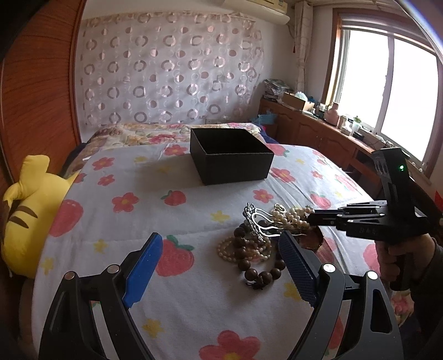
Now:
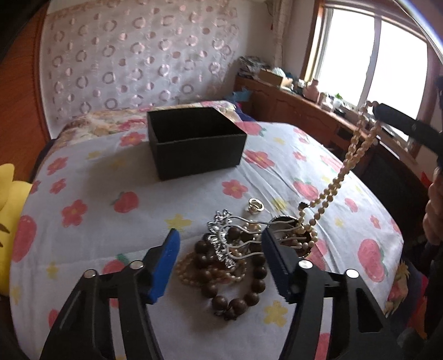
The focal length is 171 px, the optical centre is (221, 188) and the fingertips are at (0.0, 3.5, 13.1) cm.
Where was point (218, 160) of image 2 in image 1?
[251, 173]
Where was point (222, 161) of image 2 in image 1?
[253, 174]
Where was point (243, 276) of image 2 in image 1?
[269, 256]
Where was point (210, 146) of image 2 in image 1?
[246, 160]
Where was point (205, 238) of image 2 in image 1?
[242, 226]
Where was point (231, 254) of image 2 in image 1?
[262, 232]
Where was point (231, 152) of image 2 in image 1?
[262, 167]
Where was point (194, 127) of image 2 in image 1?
[230, 145]
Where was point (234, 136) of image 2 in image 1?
[265, 154]
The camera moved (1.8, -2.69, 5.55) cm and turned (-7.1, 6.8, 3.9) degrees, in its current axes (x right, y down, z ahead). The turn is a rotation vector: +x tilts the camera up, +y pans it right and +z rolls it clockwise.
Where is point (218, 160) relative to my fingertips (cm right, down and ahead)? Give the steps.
In image 1: (251, 173)
Lens distortion: small
Corrected for the turn = (251, 173) rotated by (7.1, -6.8, -3.9) degrees = (229, 150)
Parallax in x = 229 − 218 = 11 px
Pixels from centre = 229 − 221 = 8 px
Depth = (focal length × move right − pixels from centre × move ahead) ÷ parallax = (171 × 1.8 − 8 × 5.55) ÷ 11 = (307.8 − 44.4) ÷ 11 = 263.4 ÷ 11 = 23.9 cm
Right of the camera = (x − centre x) × depth ÷ focal length = (218 − 221) × 23.9 ÷ 171 = -0.4 cm
Down from the camera = (y − centre y) × depth ÷ focal length = (160 − 188) × 23.9 ÷ 171 = -3.9 cm
From the fingertips = (right, down, depth) − fingertips = (-0.4, -3.9, 23.9) − (0.0, 3.5, 13.1) = (-0.4, -7.4, 10.8) cm
Would the fingertips close on that exact spot? no
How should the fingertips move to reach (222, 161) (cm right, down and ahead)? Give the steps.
In image 1: (253, 174)
Lens distortion: small
Corrected for the turn = (253, 174) rotated by (7.1, -6.8, -3.9) degrees = (231, 151)
Parallax in y = 151 − 161 = -10 px
Pixels from centre = 151 − 188 = -37 px
Depth = (focal length × move down − pixels from centre × move ahead) ÷ parallax = (171 × (-2.69) − (-37) × 5.55) ÷ (-10) = (-459.99 − (-205.35)) ÷ (-10) = -254.64 ÷ (-10) = 25.5 cm
Right of the camera = (x − centre x) × depth ÷ focal length = (222 − 221) × 25.5 ÷ 171 = 0.1 cm
Down from the camera = (y − centre y) × depth ÷ focal length = (161 − 188) × 25.5 ÷ 171 = -4.0 cm
From the fingertips = (right, down, depth) − fingertips = (0.1, -4.0, 25.5) − (0.0, 3.5, 13.1) = (0.1, -7.5, 12.4) cm
Would the fingertips close on that exact spot? no
